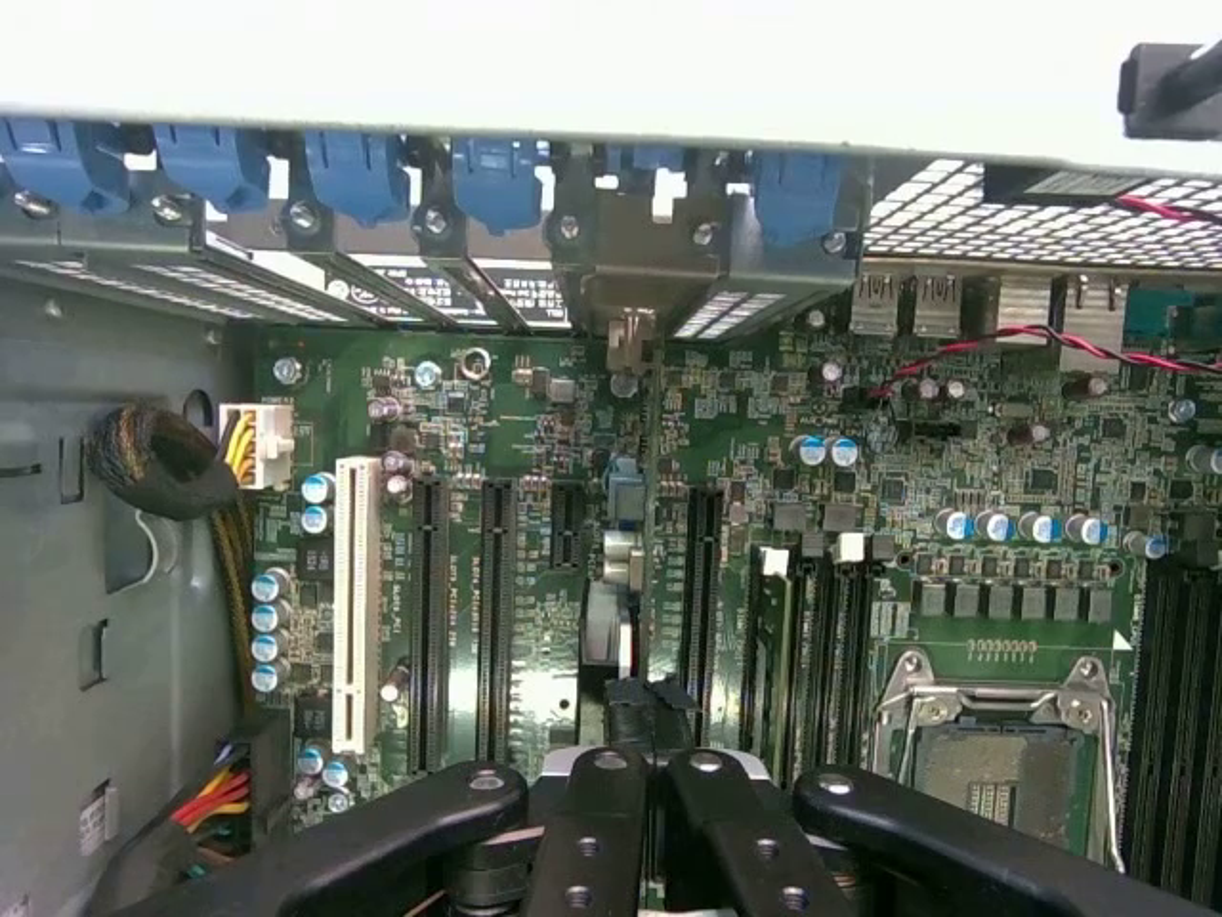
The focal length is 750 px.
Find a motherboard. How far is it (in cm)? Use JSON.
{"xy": [881, 572], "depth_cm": 22.0}
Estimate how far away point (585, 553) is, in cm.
22.7
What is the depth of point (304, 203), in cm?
11.3
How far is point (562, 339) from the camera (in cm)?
22.3
